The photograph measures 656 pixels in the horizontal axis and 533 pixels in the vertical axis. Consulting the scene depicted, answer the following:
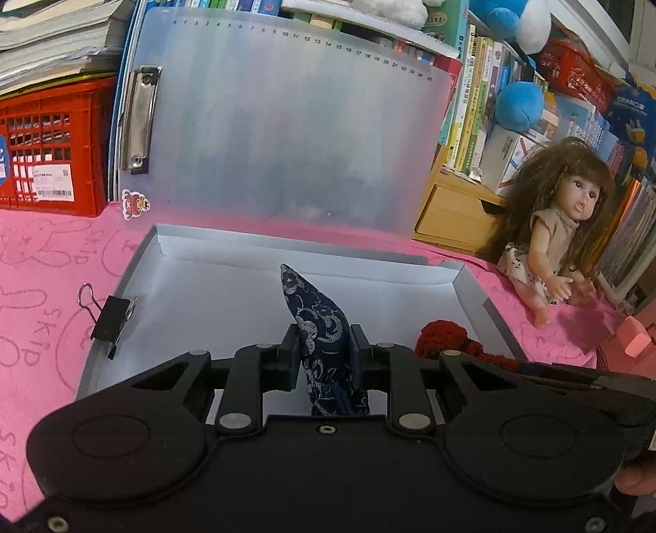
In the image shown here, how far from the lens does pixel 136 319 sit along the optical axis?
0.168 m

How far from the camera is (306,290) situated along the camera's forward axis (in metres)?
0.158

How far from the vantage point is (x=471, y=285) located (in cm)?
27.8

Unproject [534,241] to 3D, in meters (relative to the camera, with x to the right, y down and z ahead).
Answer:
(0.262, -0.022, 0.321)

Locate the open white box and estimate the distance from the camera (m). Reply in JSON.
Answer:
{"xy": [472, 295], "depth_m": 0.273}

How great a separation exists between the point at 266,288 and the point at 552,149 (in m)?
0.405

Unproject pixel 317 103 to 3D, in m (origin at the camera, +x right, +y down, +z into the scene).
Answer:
(-0.009, -0.146, 0.263)

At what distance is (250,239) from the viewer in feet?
0.784

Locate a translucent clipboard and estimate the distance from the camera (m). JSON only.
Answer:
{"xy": [287, 123], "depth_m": 0.267}

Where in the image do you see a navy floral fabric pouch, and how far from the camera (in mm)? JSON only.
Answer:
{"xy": [318, 324], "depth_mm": 140}

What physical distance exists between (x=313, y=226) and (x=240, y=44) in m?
0.197

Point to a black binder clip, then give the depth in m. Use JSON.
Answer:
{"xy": [109, 320], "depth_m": 0.136}

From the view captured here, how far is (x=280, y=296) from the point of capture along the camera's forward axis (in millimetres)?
227

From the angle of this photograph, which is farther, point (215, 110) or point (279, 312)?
point (215, 110)

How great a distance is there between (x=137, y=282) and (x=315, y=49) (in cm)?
24.3

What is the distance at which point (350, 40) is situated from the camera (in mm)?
233

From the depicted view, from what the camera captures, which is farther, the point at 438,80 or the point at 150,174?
the point at 438,80

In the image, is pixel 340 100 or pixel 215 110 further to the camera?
pixel 340 100

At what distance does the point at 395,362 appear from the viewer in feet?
0.293

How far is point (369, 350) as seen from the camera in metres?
0.109

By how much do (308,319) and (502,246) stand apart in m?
0.361
